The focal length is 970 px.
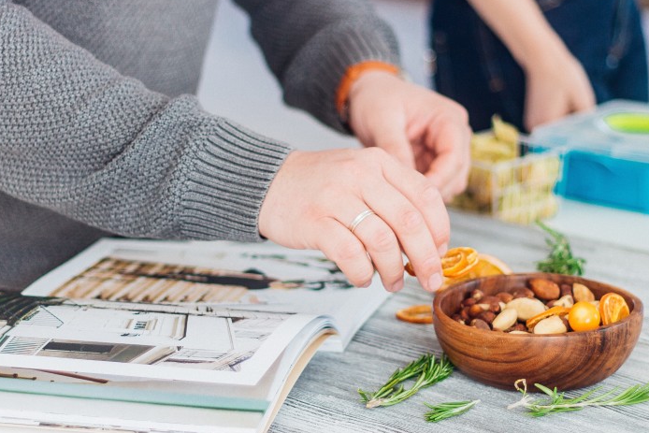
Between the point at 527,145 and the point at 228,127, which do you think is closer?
the point at 228,127

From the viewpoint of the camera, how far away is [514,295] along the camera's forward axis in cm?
82

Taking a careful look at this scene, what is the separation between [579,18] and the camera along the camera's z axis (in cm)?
173

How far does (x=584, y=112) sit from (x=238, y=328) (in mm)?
863

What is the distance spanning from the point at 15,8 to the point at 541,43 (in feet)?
2.99

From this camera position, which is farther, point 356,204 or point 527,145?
point 527,145

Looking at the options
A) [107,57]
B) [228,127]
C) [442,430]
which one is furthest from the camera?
[107,57]

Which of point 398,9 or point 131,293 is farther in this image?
point 398,9

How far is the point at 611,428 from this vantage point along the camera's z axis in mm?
705

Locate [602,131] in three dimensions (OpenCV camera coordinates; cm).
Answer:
(38, -12, 132)

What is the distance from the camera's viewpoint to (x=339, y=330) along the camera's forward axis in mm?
851

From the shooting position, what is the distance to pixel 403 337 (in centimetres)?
88

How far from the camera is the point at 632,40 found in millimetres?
1809

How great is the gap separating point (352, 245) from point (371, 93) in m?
0.38

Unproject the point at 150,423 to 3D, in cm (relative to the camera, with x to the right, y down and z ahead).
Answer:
(-12, 15, 70)

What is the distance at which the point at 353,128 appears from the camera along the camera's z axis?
3.96ft

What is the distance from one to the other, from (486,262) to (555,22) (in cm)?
90

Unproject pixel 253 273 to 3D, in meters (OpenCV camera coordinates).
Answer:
(-0.07, 0.06, 1.01)

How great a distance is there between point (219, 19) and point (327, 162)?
500cm

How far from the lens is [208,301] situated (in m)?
0.93

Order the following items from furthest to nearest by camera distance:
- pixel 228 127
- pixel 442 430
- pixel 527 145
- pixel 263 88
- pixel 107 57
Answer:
pixel 263 88, pixel 527 145, pixel 107 57, pixel 228 127, pixel 442 430

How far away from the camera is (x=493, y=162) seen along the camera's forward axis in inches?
49.3

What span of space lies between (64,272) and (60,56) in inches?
10.2
